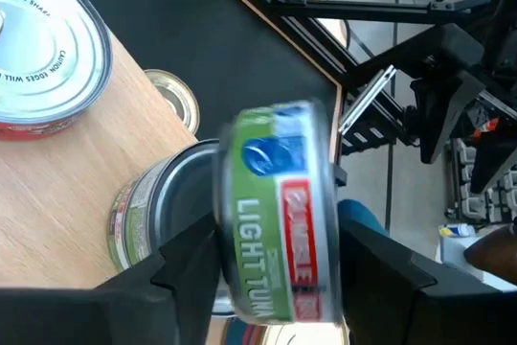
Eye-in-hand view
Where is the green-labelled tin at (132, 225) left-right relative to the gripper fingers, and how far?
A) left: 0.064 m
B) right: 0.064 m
A

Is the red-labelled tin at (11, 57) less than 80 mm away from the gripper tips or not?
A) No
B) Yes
A

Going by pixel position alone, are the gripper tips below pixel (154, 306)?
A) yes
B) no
B

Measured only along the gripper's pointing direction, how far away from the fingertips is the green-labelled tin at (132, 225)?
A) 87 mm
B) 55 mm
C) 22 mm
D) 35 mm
D

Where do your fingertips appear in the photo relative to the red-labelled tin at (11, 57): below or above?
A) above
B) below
B

